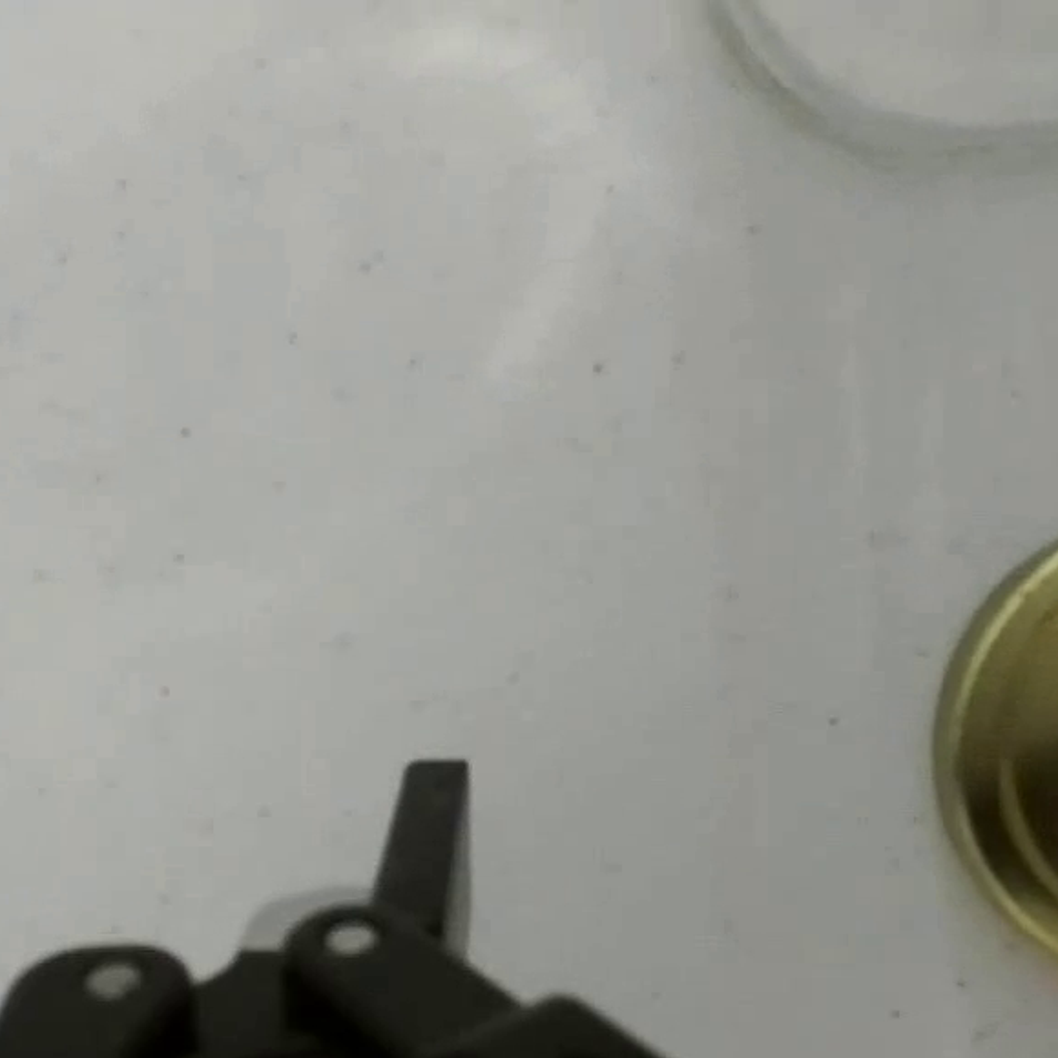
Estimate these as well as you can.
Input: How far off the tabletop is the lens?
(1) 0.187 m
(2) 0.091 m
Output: (1) 0.187 m
